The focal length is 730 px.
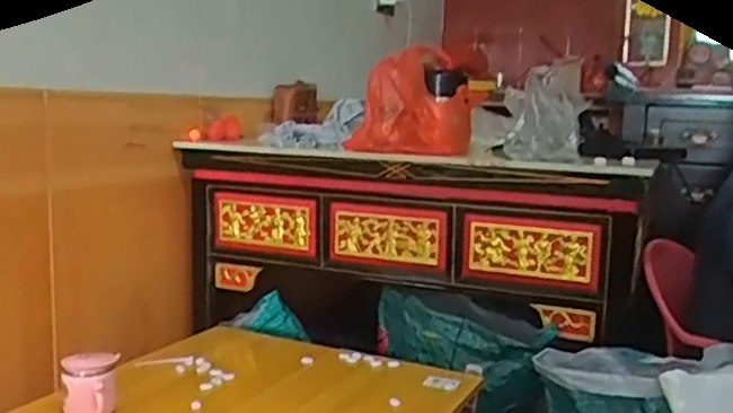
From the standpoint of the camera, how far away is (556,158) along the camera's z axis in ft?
4.124

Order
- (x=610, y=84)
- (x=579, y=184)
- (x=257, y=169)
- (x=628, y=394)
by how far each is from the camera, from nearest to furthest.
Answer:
(x=628, y=394)
(x=579, y=184)
(x=257, y=169)
(x=610, y=84)

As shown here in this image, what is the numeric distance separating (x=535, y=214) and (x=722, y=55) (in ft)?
4.313

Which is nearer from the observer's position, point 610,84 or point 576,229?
point 576,229

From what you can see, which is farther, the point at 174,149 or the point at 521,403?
the point at 174,149

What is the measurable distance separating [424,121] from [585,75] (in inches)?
48.42

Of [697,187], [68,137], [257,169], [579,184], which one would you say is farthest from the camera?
[697,187]

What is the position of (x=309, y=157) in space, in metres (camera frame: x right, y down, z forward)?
(-0.109, -0.094, 1.402)

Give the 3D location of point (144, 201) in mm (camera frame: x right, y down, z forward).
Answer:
(-440, -10, 1450)

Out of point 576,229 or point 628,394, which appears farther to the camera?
point 576,229

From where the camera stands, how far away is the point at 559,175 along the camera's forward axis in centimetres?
117.3

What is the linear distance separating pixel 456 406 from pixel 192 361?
46.9 centimetres

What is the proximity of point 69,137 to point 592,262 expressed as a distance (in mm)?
940

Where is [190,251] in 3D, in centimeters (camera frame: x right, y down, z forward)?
(-37.2, 9.4, 154.0)

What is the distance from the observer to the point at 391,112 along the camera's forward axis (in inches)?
53.66

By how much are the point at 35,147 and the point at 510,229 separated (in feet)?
2.709

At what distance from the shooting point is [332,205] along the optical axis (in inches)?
55.51

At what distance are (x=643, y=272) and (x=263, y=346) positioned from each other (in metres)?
0.825

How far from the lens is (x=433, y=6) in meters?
2.340

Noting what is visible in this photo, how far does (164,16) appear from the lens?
2.094 meters

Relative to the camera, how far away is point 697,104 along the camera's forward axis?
6.259 feet

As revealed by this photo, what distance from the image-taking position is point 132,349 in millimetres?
1472

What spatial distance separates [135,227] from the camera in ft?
4.706
